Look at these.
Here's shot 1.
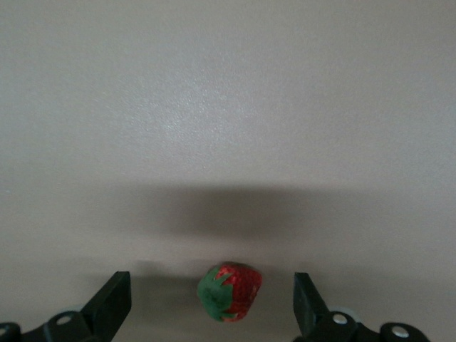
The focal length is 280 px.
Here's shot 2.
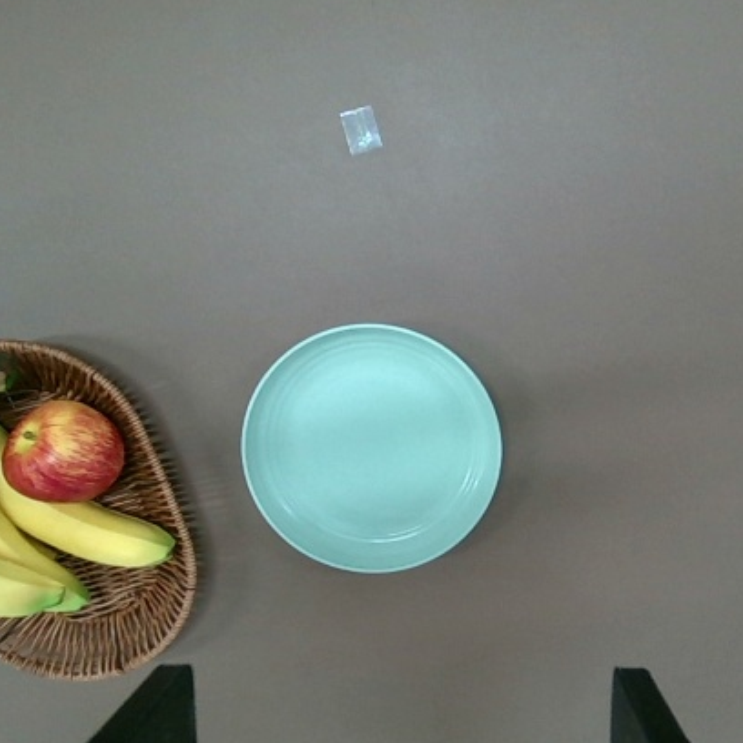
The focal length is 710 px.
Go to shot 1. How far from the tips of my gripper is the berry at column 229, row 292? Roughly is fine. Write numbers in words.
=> Two centimetres.
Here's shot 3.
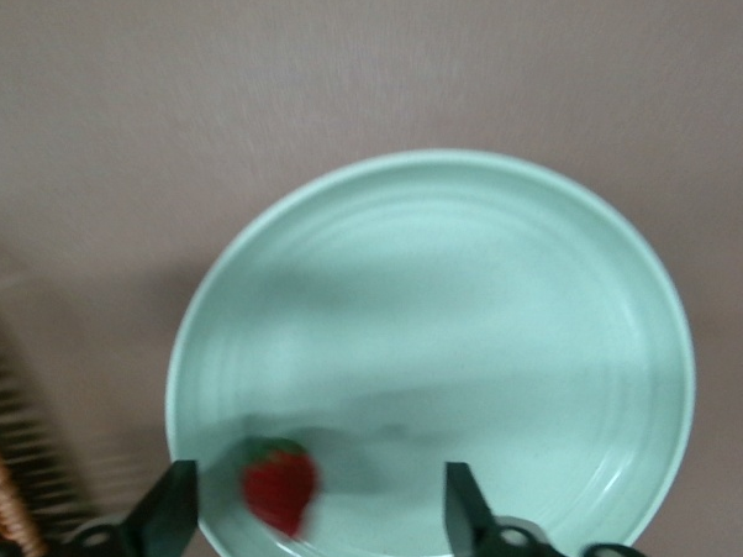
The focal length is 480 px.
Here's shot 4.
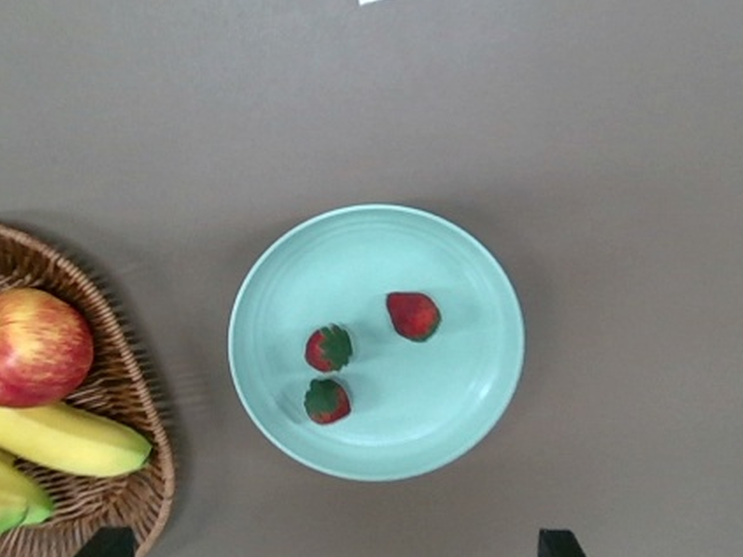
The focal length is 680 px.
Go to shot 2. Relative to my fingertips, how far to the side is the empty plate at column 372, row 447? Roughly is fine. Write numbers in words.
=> Left: five centimetres.
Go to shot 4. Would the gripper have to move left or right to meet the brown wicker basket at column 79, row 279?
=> Left.
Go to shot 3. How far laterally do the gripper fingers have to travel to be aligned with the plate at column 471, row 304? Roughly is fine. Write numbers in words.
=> Right: six centimetres.
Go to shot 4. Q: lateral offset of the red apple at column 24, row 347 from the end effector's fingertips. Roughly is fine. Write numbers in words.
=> Left: twenty centimetres.
